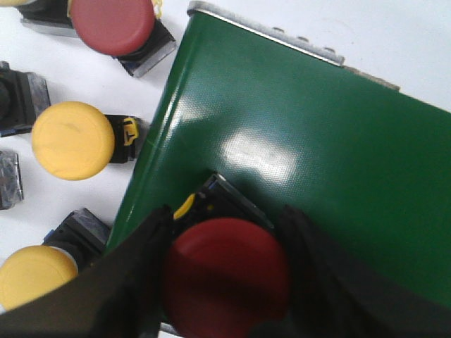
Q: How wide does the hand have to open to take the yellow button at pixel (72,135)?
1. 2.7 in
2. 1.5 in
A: 2. 1.5 in
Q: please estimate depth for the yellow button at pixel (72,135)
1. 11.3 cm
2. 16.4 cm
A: 2. 16.4 cm
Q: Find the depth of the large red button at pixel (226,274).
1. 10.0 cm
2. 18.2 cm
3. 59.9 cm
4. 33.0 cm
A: 1. 10.0 cm
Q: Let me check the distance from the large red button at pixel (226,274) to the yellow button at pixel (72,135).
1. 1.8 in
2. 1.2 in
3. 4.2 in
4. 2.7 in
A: 3. 4.2 in
